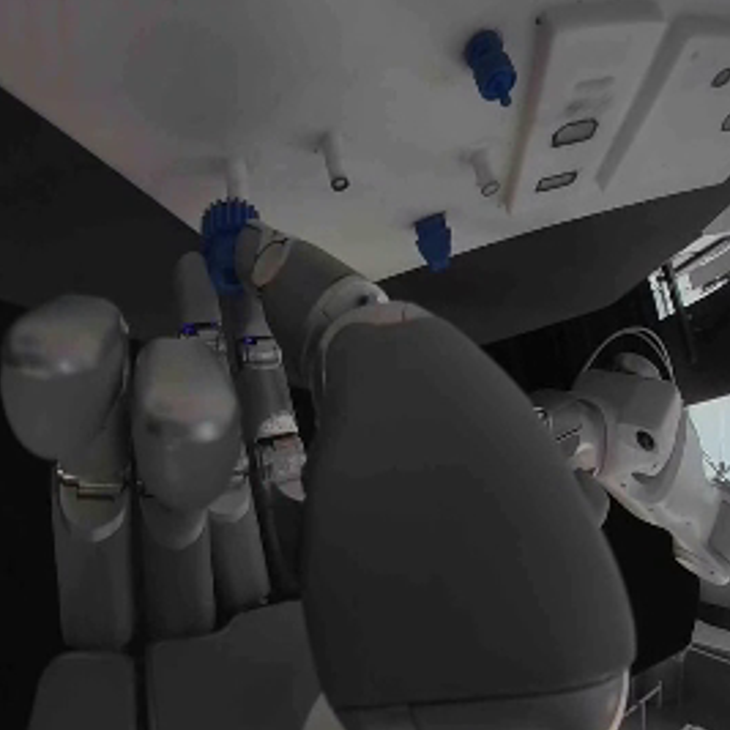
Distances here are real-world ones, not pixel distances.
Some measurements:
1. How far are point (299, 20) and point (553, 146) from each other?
about 12.6 centimeters
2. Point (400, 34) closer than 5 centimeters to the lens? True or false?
false
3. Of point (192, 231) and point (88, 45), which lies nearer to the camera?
point (88, 45)
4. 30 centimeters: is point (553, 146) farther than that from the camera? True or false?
false
